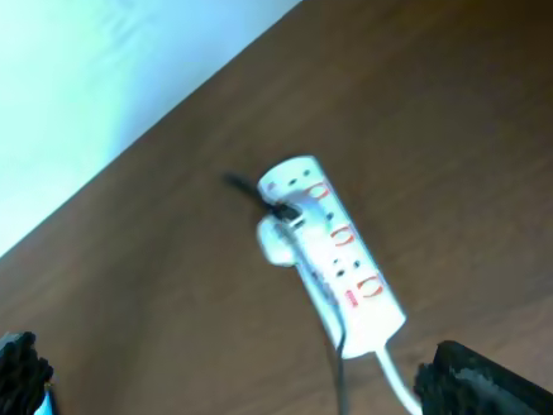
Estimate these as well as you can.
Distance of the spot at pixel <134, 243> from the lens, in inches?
21.8 in

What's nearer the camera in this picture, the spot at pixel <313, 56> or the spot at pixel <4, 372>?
The spot at pixel <4, 372>

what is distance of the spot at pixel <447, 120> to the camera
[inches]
16.5 in

